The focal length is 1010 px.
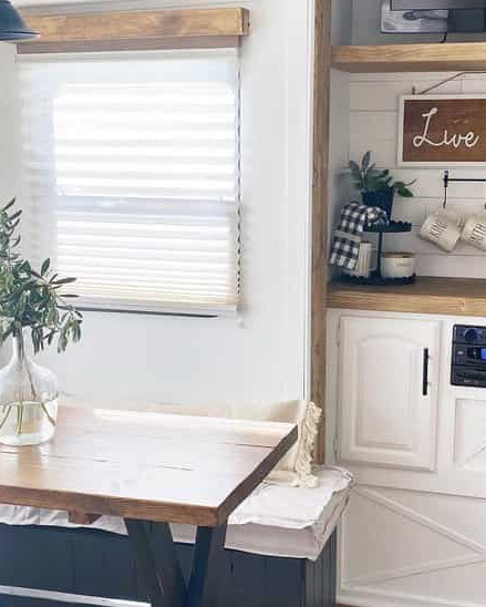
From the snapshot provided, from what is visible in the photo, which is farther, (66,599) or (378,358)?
(378,358)

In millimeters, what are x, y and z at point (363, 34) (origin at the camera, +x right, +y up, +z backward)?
(450, 1000, -3752)

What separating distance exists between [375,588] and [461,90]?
1817mm

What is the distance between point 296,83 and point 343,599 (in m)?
1.84

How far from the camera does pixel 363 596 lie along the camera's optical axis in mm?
3602

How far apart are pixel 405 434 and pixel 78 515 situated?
1.48 metres

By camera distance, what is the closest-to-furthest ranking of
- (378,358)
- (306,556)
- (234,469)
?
1. (234,469)
2. (306,556)
3. (378,358)

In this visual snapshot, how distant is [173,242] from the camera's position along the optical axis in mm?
3477

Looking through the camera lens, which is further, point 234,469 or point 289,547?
point 289,547

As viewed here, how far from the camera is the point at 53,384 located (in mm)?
2606

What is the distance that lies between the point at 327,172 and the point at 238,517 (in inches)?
47.1

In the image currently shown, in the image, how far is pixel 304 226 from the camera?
10.8ft

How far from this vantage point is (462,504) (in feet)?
11.3

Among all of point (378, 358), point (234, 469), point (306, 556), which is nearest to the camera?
point (234, 469)

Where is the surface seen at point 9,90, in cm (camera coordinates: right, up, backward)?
(-83, 76, -360)

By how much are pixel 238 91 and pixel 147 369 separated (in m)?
1.03

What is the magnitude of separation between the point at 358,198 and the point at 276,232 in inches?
21.0

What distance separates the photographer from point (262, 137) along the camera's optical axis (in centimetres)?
331

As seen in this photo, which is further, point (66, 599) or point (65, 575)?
point (65, 575)

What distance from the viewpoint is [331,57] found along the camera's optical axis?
3.35m

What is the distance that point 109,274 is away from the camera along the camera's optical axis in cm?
357

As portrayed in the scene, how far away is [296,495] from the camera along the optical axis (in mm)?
3141

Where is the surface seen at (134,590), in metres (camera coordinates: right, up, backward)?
(-0.34, -0.89, -3.12)
